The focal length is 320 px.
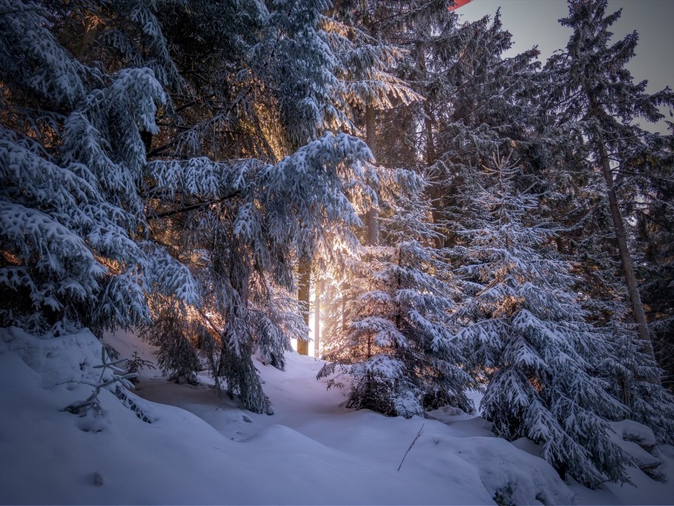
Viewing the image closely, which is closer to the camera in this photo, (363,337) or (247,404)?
(247,404)

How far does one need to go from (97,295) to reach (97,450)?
1.90 m

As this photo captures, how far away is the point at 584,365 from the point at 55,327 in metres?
7.63

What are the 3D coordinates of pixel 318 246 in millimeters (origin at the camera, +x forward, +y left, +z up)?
(5184, 304, 110)

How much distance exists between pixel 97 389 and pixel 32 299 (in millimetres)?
1261

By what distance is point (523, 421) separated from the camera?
5348mm

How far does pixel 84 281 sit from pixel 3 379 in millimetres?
1010

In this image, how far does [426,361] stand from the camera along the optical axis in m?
6.89

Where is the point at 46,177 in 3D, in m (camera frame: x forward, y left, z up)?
(3.07, 2.81, 0.73)

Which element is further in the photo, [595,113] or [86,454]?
[595,113]

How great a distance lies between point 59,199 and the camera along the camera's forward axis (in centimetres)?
317

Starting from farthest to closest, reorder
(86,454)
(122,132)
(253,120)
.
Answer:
(253,120) → (122,132) → (86,454)

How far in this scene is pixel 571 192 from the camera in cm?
1225

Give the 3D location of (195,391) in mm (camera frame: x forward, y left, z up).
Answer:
(6363, 2830, -2767)

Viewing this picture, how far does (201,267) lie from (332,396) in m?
5.50

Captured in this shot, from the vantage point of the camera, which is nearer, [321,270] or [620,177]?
[321,270]

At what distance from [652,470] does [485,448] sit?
16.0 feet

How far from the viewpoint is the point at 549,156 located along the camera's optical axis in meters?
12.2

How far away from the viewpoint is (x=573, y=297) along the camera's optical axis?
20.6ft

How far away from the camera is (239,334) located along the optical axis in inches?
213

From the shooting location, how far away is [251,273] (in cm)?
584

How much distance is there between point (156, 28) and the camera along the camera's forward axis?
14.8 feet

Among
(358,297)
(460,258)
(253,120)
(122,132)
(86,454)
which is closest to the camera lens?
(86,454)
